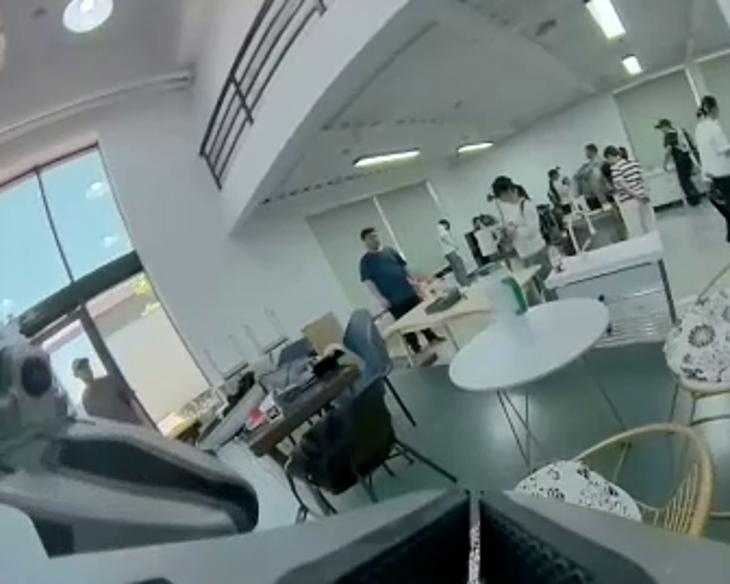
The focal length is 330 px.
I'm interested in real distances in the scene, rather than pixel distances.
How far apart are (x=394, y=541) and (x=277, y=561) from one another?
1.06 inches

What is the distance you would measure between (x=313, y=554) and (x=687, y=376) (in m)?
0.928

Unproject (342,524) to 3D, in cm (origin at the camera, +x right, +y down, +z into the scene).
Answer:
(-0.9, 5.8, 7.4)

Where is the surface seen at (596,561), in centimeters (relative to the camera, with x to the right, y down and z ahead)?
(4.4, 5.7, 4.3)

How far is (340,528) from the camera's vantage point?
7.1 cm

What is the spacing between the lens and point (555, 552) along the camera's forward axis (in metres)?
0.052

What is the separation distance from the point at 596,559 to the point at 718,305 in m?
1.157

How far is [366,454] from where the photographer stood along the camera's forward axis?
1158 mm

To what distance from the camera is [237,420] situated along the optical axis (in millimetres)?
1564

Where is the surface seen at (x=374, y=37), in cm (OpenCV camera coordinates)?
(-4.5, -171.7, 201.8)

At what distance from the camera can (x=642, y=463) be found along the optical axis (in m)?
0.802

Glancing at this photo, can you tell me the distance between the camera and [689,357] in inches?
22.41

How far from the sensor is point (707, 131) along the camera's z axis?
1953mm

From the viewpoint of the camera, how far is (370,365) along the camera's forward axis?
6.266 feet

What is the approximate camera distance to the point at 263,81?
3175 mm
